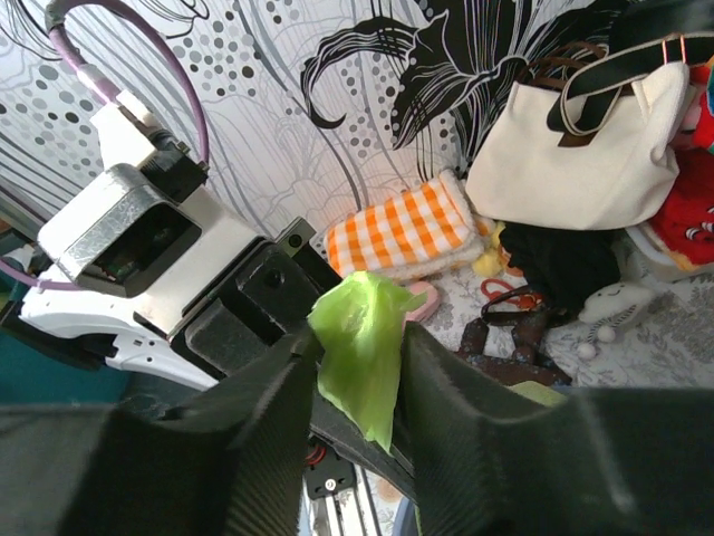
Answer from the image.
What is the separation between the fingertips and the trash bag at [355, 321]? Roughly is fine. I estimate 1 centimeter.
